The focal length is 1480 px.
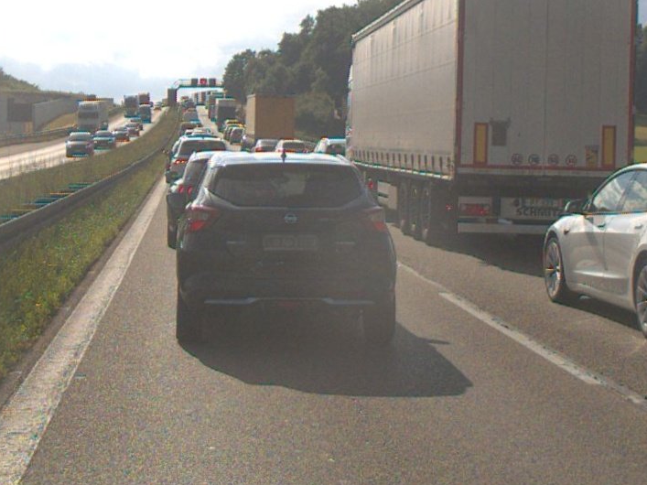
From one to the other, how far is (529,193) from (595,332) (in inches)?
492

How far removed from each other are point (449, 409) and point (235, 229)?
9.30 ft

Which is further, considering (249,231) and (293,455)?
(249,231)

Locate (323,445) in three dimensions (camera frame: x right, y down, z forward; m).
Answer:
(0.00, 1.01, 7.82)

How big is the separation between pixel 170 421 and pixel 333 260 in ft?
11.2

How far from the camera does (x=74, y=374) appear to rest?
9915 mm

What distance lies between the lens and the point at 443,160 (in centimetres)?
2176

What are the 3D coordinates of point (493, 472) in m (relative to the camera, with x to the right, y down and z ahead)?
(0.79, 1.02, 7.08)

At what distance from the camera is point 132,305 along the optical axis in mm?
14148

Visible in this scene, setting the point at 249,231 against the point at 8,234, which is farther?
the point at 8,234

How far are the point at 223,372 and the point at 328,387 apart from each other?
2.94 feet

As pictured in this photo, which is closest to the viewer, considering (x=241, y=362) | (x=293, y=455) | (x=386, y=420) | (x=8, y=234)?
(x=293, y=455)

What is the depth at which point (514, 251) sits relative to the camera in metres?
22.0

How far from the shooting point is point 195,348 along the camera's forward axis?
11.3 m

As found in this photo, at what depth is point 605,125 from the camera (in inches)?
833

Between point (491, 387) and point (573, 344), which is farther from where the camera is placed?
point (573, 344)

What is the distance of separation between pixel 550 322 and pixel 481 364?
2911 millimetres

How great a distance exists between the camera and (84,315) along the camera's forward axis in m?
13.3

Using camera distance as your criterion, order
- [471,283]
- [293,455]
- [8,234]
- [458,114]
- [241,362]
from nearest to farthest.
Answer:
[293,455], [241,362], [8,234], [471,283], [458,114]

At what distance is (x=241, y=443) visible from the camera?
7.87 metres

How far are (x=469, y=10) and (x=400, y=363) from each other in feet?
36.0

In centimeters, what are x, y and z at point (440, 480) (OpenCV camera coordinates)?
(54, 106, 703)

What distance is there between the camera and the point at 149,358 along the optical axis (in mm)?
10663
